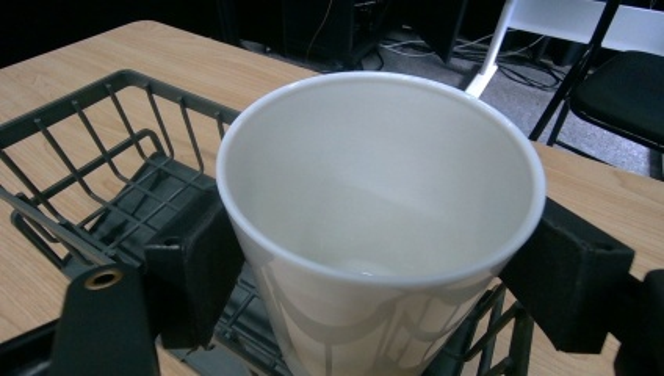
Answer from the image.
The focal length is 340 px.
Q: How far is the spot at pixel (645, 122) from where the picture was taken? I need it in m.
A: 0.644 m.
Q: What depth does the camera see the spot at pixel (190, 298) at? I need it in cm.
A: 6.6 cm.
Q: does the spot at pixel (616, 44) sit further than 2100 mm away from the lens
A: Nope.
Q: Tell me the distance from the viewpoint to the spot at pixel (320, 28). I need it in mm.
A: 1333 mm.
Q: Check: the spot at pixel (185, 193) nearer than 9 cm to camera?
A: Nope.
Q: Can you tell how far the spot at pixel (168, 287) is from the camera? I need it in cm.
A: 6.5 cm.
